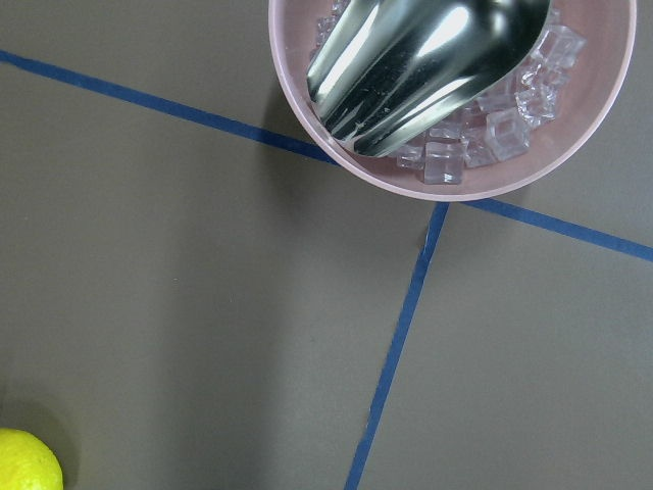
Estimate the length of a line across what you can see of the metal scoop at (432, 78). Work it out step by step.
True span ≈ 11.4 cm
Edges: (307, 78), (501, 78)
Apparent span = 501 - 307 = 194 px
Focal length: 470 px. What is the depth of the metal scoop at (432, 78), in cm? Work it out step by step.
Depth = focal length × true span / apparent span = 470 × 11.4 / 194 = 27.6 cm
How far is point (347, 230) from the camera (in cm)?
36.3
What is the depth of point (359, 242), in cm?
36.3
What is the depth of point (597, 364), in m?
0.366
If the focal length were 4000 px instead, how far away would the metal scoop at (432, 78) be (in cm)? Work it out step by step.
Depth = focal length × true span / apparent span = 4000 × 11.4 / 194 = 235.1 cm
